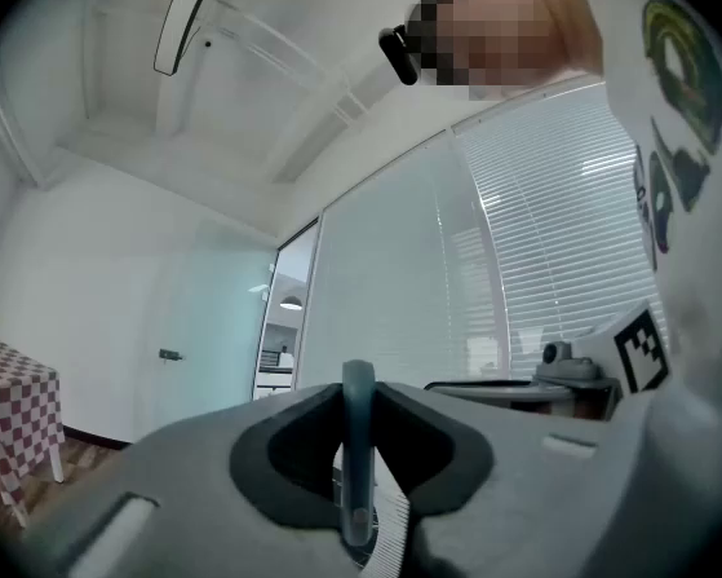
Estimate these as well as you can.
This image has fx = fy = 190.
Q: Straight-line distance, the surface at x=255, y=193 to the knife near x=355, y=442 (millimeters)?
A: 2919
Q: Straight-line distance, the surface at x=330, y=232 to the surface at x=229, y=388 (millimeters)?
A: 1789
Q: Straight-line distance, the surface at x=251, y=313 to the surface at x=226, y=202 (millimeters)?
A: 1375
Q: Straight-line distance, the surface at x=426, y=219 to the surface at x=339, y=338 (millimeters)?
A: 738
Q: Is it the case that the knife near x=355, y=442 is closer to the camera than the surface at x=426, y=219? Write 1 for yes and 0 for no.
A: 1
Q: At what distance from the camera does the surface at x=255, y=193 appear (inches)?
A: 88.8
